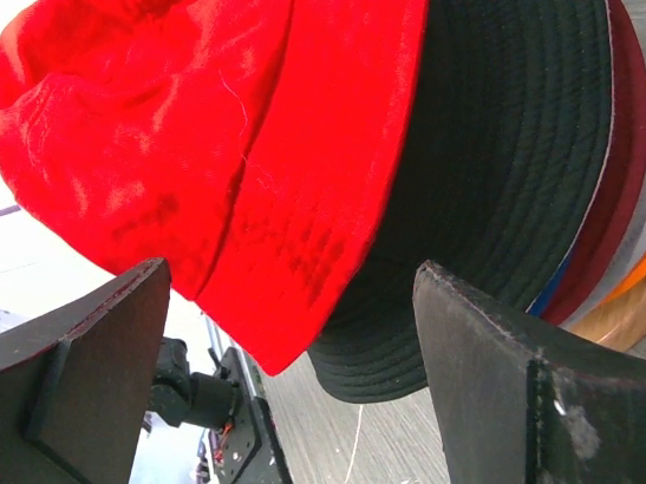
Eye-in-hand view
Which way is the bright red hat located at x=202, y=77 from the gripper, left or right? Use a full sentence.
For alignment with the bright red hat, the direction of travel is left.
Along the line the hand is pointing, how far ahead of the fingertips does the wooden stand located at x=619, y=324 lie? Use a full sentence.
In the gripper's forward direction, the gap from the tips to the wooden stand measures 4.1 centimetres.
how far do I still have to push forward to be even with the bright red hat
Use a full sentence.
Along where the gripper points, the separation between its tips and the bright red hat is 7.1 centimetres.
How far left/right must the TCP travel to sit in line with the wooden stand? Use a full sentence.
Measured left/right from the fingertips, the wooden stand sits 17.2 centimetres to the right.
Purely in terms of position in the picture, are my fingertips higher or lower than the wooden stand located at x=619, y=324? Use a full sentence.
In the picture, the fingertips appear higher than the wooden stand located at x=619, y=324.
